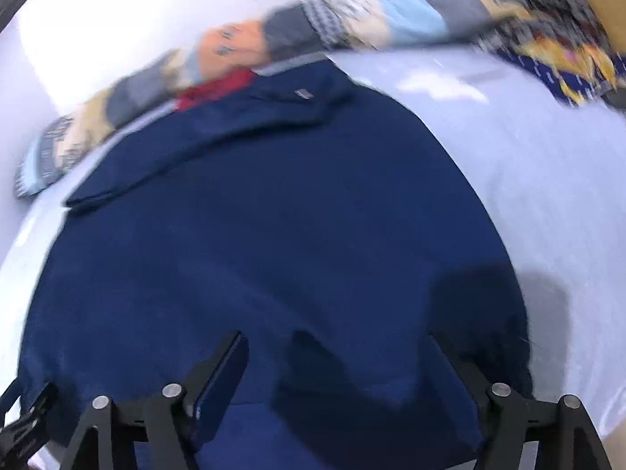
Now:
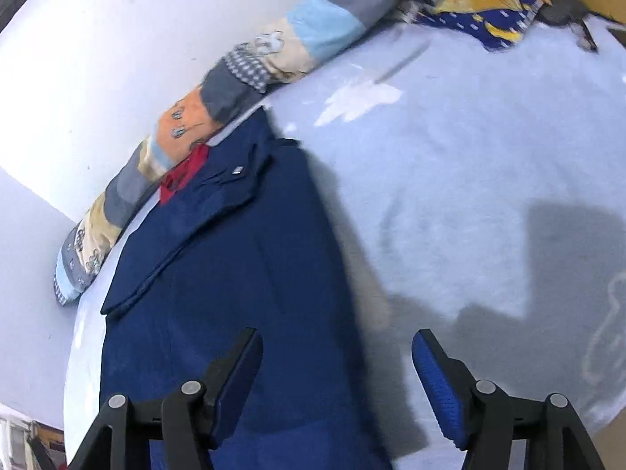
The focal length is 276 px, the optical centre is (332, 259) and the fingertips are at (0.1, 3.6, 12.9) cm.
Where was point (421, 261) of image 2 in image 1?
[525, 230]
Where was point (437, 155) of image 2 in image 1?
[524, 154]
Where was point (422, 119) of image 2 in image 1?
[506, 123]
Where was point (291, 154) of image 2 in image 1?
[374, 97]
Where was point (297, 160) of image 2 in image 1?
[385, 104]
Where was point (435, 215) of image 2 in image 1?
[531, 198]
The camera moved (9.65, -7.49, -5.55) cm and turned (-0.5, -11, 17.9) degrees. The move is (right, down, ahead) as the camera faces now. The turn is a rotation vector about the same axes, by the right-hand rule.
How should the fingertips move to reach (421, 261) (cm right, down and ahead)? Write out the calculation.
In image 1: (525, 230)
Lens distortion: too large to triangulate
Depth by eye ~ 20.1 cm
Right of the camera ~ 6.7 cm
Down from the camera ~ 0.1 cm
From the fingertips = (right, down, depth) - fingertips = (6.7, 0.1, 20.1) - (0.1, 3.6, 12.9) = (6.6, -3.5, 7.2) cm
Between the fingers? no
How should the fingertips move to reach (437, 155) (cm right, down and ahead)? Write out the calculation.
In image 1: (524, 154)
Lens distortion: too large to triangulate
Depth by eye ~ 24.4 cm
Right of the camera ~ 10.4 cm
Down from the camera ~ -10.3 cm
From the fingertips = (right, down, depth) - fingertips = (10.4, -10.3, 24.4) - (0.1, 3.6, 12.9) = (10.3, -13.9, 11.5) cm
Between the fingers? no
